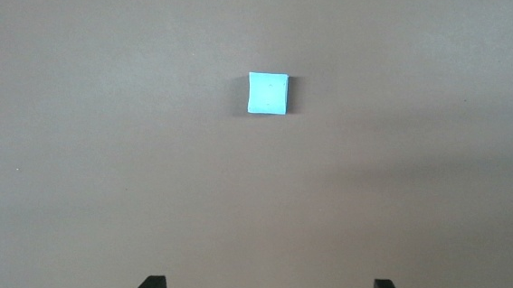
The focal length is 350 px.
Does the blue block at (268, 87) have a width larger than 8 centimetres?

No.

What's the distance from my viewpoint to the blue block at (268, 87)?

Approximately 54.9 centimetres.

